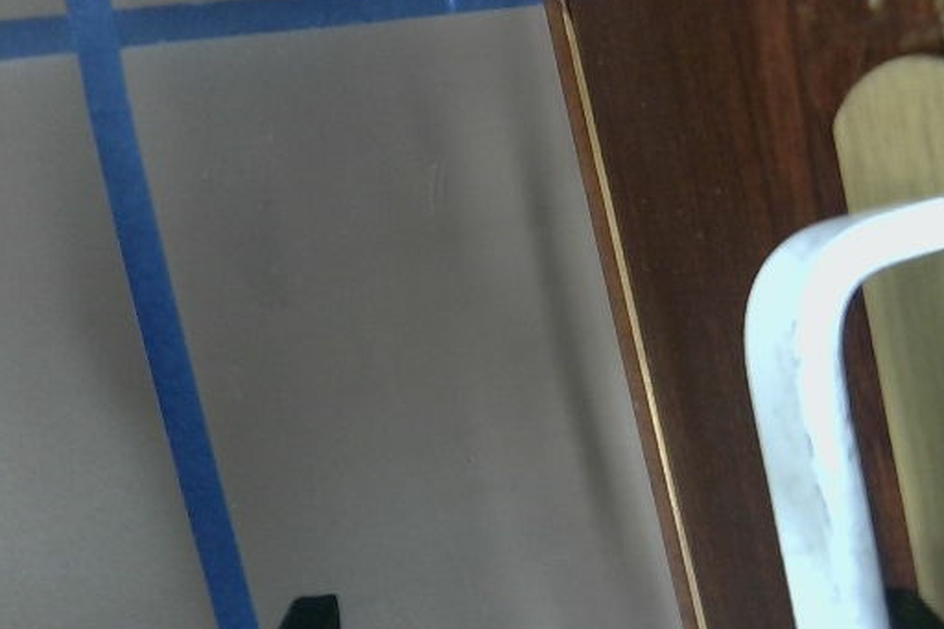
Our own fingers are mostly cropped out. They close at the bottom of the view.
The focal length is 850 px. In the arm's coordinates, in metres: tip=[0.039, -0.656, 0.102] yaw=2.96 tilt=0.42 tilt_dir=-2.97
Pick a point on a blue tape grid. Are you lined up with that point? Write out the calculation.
Blue tape grid: at (94, 32)
Spot straight below the gripper: (437, 506)
Gap right in the picture: about -0.091 m
Gap up in the picture: about 0.133 m
Picture right, in the arm's axes = (cos(yaw), sin(yaw)) = (cos(2.96), sin(2.96)) = (-0.984, 0.181)
Picture up, in the arm's axes = (-sin(yaw), cos(yaw)) = (-0.181, -0.984)
Move = gap right * picture right + gap up * picture up = -0.091 * (-0.984, 0.181) + 0.133 * (-0.181, -0.984) = (0.065, -0.147) m
Goal = tip + move = (0.039, -0.656) + (0.065, -0.147) = (0.104, -0.803) m
Length of the move = sqrt(0.065^2 + (-0.147)^2) = 0.161 m
Lined up (within 0.02 m)? 0.161 >= 0.02, so no
